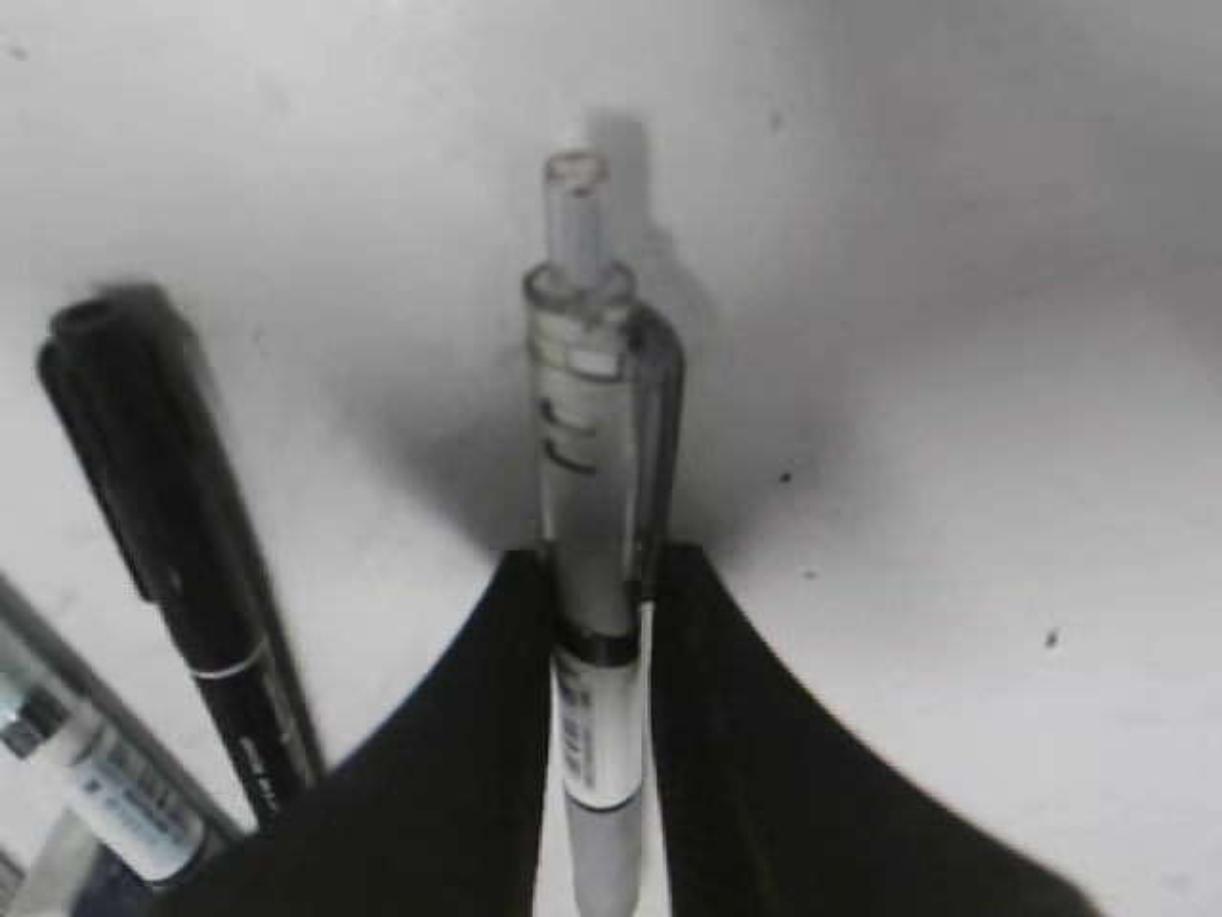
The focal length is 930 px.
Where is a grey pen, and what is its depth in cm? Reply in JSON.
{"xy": [604, 354], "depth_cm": 9.3}
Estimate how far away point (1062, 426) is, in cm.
10.9
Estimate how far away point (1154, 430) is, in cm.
11.0
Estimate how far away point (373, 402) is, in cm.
10.5
